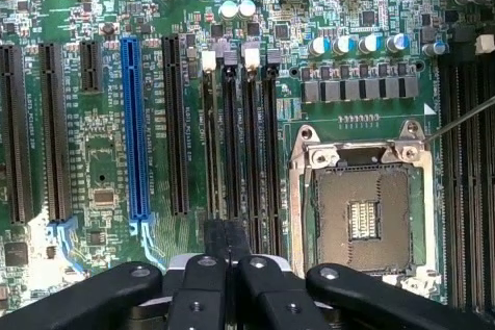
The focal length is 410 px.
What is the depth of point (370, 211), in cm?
21.5
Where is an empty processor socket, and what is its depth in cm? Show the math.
Location: (365, 212)
Opposite edges: (317, 220), (408, 218)
Apparent span = √((408 − 317)² + (220 − 218)²) = 91 px
Real span ≈ 4.9 cm
Depth = focal length × real span ÷ apparent span = 410 × 4.9 ÷ 91 = 22.1 cm
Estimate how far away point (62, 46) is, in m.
0.213
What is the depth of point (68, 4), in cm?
21.2
